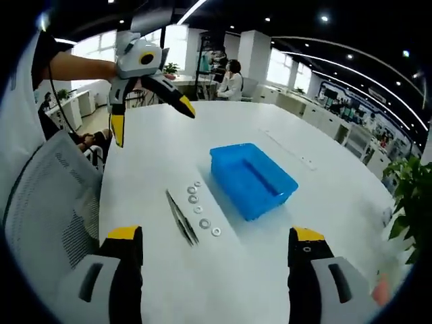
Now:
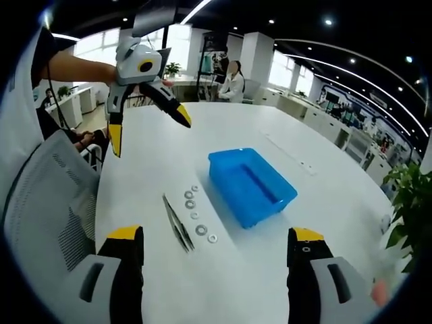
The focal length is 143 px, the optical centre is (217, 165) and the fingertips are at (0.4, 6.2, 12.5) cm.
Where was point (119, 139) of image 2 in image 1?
[121, 129]
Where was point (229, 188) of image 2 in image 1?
[231, 183]
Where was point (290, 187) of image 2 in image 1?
[291, 180]
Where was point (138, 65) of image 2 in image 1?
[139, 58]
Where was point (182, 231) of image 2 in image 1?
[185, 225]
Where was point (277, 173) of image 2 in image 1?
[278, 167]
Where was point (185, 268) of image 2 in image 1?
[188, 262]
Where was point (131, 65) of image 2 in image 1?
[132, 58]
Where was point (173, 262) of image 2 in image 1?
[177, 257]
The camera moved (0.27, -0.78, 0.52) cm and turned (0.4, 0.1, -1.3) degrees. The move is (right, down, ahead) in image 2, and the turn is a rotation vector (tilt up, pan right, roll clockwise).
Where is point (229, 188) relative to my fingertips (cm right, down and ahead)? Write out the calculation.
Same point in image 1: (231, 183)
Lens distortion: small
Corrected for the turn = (231, 183) rotated by (-0.4, -0.1, 1.3) degrees = (230, 184)
Disparity in y = 184 - 188 = -4 px, too small to triangulate
Depth by eye ≈ 24.5 cm
Right of the camera ≈ 2.2 cm
Down from the camera ≈ 4.0 cm
Offset = (right, down, depth) - fingertips = (2.2, 4.0, 24.5) - (0.4, 6.2, 12.5) = (1.8, -2.2, 12.0) cm
Between the fingers? no
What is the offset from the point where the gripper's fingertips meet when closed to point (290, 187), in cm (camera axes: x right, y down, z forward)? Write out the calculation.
Same point in image 1: (291, 180)
Lens distortion: small
Corrected for the turn = (291, 180) rotated by (-0.4, -0.1, 1.3) degrees = (290, 183)
Disparity in y = 183 - 187 = -4 px, too small to triangulate
Depth by eye ≈ 25.3 cm
Right of the camera ≈ 14.4 cm
Down from the camera ≈ 4.3 cm
Offset = (right, down, depth) - fingertips = (14.4, 4.3, 25.3) - (0.4, 6.2, 12.5) = (14.0, -1.9, 12.8) cm
Between the fingers? no
